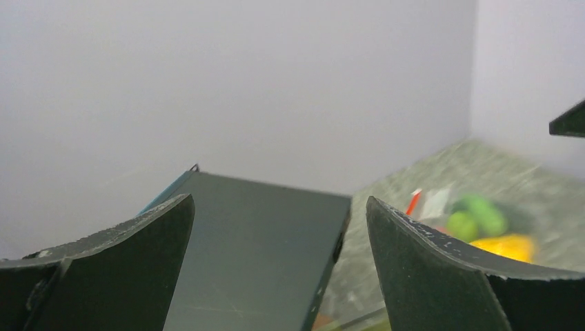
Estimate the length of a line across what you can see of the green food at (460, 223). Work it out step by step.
Actual span ~ 6.7 cm
Edges: (451, 214), (475, 238)
Span in the image = sqrt((475 - 451)**2 + (238 - 214)**2) = 34 px
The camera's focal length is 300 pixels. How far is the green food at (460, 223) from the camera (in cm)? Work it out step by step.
Depth = focal length * actual span / span in the image = 300 * 6.7 / 34 = 59.1 cm
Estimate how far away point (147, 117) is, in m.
0.590
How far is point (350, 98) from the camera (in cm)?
74.1
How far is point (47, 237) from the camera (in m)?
0.618
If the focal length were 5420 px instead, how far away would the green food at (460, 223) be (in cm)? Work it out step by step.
Depth = focal length * actual span / span in the image = 5420 * 6.7 / 34 = 1068.1 cm
